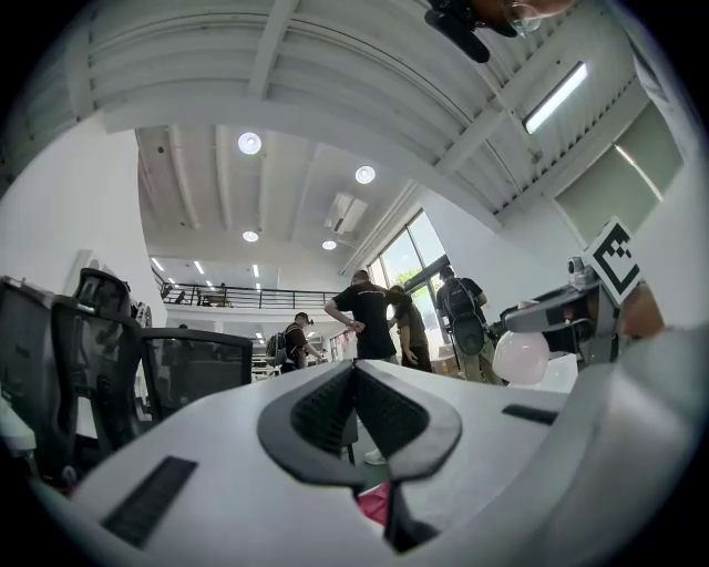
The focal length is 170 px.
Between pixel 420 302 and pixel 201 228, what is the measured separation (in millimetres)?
8527

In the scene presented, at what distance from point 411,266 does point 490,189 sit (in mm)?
3360

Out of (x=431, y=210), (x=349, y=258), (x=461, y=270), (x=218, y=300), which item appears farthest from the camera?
(x=349, y=258)

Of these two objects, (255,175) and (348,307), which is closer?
(348,307)

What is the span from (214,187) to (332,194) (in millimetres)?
4023

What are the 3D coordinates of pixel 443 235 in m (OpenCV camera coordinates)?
(2.276, -1.122, 3.814)

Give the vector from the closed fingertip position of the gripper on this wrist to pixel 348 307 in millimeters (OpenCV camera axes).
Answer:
(-45, 180, 1297)

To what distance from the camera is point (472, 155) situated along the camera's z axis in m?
1.514

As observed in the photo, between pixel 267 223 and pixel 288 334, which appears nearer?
pixel 288 334

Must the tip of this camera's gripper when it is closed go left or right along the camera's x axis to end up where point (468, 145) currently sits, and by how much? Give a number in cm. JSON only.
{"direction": "right", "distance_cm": 122.0}

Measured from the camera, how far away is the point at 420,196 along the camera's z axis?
4569 mm

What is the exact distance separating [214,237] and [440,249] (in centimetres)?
796.8

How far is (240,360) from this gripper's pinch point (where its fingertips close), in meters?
0.694

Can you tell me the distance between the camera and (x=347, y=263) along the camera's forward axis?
24.821 feet

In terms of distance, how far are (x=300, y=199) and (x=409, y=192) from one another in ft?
11.975

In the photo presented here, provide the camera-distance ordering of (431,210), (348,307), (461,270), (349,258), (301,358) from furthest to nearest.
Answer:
(349,258), (431,210), (461,270), (301,358), (348,307)

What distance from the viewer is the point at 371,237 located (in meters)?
6.304

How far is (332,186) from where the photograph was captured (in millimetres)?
5057

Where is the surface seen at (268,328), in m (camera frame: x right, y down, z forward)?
(-3.136, 1.810, 5.728)

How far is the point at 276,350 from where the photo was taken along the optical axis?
6.300 ft

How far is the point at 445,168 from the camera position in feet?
5.153

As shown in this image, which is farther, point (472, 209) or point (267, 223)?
point (267, 223)

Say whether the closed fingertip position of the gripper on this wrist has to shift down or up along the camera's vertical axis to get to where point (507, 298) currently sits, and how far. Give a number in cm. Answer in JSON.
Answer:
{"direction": "down", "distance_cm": 29.2}

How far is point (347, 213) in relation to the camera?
5.649 m

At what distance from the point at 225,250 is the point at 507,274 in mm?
8552

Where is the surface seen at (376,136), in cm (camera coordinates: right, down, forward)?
(21.6, -132.5, 125.7)

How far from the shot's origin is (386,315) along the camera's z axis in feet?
4.903
